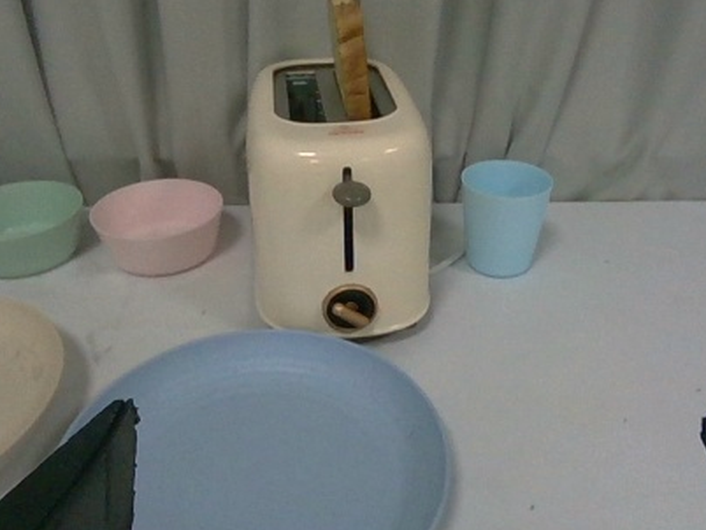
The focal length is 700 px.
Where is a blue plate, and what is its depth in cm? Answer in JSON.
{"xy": [274, 476], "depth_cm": 42.0}
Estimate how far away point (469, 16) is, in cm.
61.8
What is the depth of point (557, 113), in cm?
67.2
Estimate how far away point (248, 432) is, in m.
0.452
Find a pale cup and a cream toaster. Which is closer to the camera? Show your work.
Pale cup: at (506, 214), depth ~ 58.1 cm
Cream toaster: at (339, 222), depth ~ 47.3 cm
Comparison: 47.3 < 58.1
Answer: cream toaster
